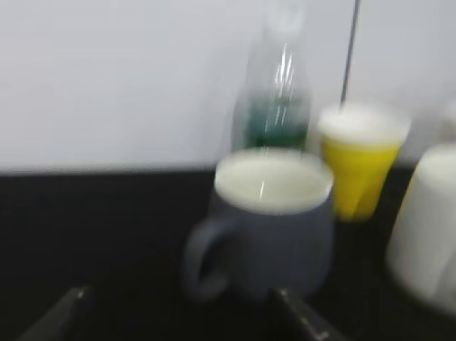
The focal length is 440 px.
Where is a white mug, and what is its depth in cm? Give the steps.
Pixel: (421, 254)
Edges: (421, 159), (421, 300)
Size in pixels = 300 - 159 = 141 px
Physical size ≈ 9.4 cm
Depth = focal length * physical size / size in pixels = 440 * 9.4 / 141 = 29.3 cm
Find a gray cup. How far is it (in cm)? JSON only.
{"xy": [267, 234], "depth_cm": 27.8}
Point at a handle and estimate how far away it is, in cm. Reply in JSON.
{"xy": [202, 288], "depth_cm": 31.1}
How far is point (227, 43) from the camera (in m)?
0.439
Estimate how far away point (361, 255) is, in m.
0.344
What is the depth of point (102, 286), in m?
0.326
